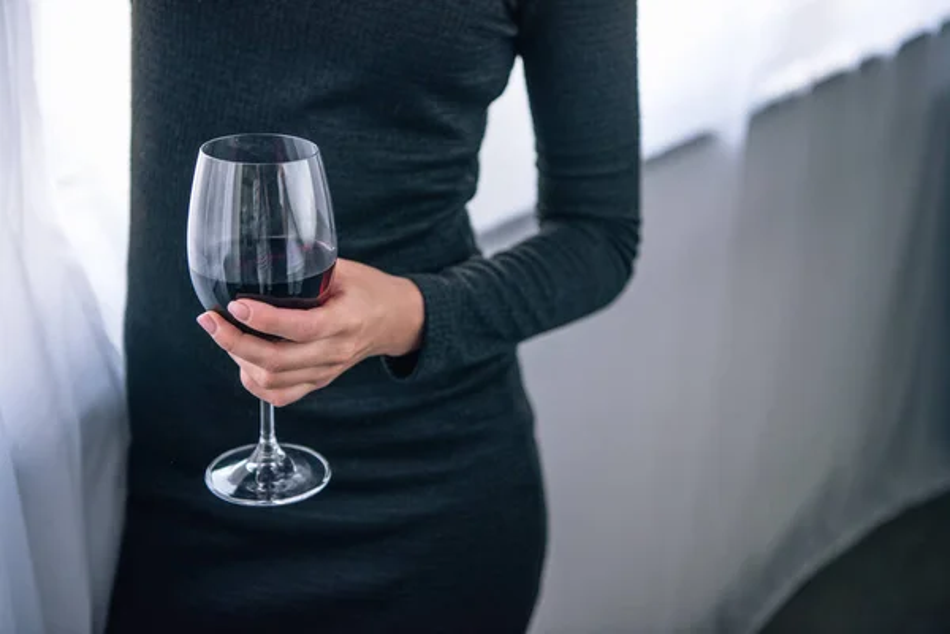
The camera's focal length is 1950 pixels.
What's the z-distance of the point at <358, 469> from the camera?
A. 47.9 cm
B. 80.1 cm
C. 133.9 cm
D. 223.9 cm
C. 133.9 cm
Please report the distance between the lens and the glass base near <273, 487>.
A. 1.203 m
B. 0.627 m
A. 1.203 m
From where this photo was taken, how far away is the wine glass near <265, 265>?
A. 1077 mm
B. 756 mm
A. 1077 mm
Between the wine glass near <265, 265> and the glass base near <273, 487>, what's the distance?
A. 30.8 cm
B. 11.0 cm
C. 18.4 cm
C. 18.4 cm
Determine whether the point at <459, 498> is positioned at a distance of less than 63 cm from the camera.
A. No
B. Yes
A. No
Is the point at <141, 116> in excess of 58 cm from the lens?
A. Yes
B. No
A. Yes
